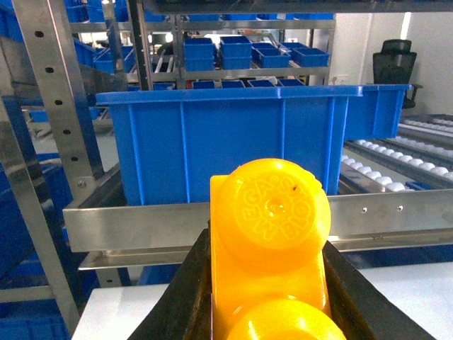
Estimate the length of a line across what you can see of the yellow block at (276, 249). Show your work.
Real size ≈ 2.8 cm
Edges: (212, 251), (321, 248)
Apparent size = sqrt((321 - 212)^2 + (251 - 248)^2) = 109 px
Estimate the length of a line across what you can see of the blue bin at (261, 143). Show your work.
Real size ≈ 31.6 cm
Edges: (117, 149), (343, 140)
Apparent size = sqrt((343 - 117)^2 + (149 - 140)^2) = 226 px
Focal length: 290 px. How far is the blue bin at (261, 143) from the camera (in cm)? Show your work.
Distance = focal length * real size / apparent size = 290 * 31.6 / 226 = 40.5 cm
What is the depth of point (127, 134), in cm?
37.8
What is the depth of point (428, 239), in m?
0.476
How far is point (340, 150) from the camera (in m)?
0.417
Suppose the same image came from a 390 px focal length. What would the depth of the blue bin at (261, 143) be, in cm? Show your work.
Distance = focal length * real size / apparent size = 390 * 31.6 / 226 = 54.5 cm
